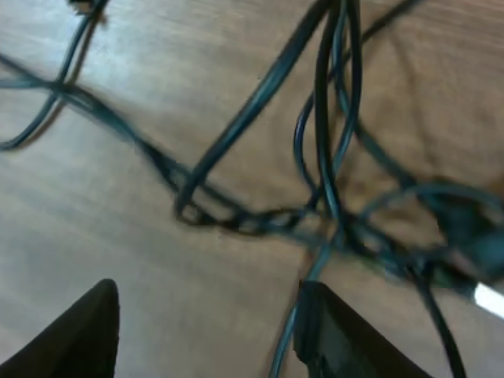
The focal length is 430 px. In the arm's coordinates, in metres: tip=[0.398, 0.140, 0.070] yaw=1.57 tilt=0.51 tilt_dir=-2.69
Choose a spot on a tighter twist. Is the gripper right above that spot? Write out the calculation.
Tighter twist: at (250, 223)
Where the gripper would land: (262, 237)
Error right in the image ~ -0.006 m
Error up in the image ~ 0.005 m
Image right, in the arm's axes = (cos(yaw), sin(yaw)) = (cos(1.57), sin(1.57)) = (0.001, 1.000)
Image up, in the arm's axes = (-sin(yaw), cos(yaw)) = (-1.000, 0.001)
Move = error right * image right + error up * image up = -0.006 * (0.001, 1.000) + 0.005 * (-1.000, 0.001) = (-0.005, -0.006) m
New position = tip + move = (0.398, 0.140) + (-0.005, -0.006) = (0.393, 0.134) m
Length of the move = sqrt((-0.005)**2 + (-0.006)**2) = 0.008 m
Lined up (within 0.02 m)? 0.008 < 0.02, so yes
